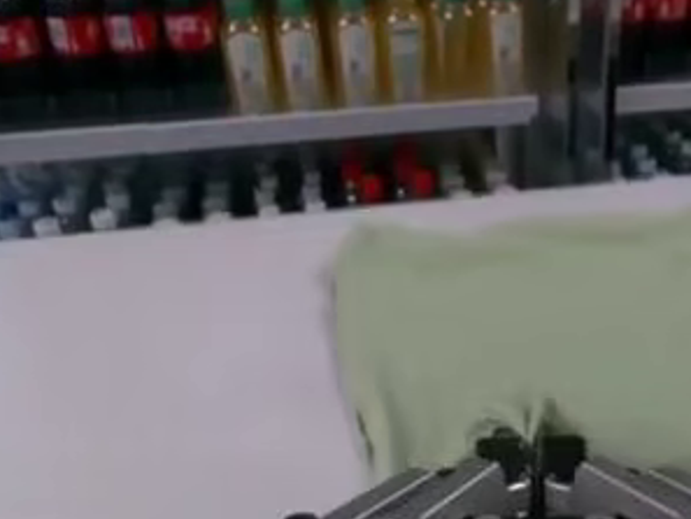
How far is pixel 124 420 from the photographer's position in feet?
1.296

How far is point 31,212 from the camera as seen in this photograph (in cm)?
125.6

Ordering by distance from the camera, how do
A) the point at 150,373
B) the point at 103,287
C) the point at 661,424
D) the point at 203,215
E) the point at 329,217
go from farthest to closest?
the point at 203,215, the point at 329,217, the point at 103,287, the point at 150,373, the point at 661,424

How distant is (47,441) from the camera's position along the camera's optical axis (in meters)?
0.387

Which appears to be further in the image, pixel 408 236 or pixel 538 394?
pixel 408 236

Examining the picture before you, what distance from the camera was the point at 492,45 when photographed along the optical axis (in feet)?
3.535

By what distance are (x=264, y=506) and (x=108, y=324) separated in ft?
0.623

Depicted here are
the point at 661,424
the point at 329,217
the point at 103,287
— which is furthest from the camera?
the point at 329,217

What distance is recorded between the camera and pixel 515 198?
0.592m

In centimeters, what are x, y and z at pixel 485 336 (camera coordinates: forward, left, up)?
(42.3, -7.9, -4.3)

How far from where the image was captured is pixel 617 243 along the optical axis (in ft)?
1.623

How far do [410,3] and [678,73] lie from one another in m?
0.430

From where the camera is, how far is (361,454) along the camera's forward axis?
0.352 meters

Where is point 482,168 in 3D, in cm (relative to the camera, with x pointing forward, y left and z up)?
(126.0, -23.1, 15.1)

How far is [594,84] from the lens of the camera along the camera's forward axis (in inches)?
39.17

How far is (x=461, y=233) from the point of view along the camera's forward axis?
0.535 meters

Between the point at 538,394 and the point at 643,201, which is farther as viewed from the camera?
the point at 643,201

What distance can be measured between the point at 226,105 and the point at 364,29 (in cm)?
21.6

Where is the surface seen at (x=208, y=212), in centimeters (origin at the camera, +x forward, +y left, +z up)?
(120.0, 19.7, 6.9)

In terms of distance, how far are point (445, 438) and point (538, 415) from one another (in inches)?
1.78

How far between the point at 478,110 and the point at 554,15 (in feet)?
0.553

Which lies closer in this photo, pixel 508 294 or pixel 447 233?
pixel 508 294

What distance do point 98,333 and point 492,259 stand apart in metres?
0.239
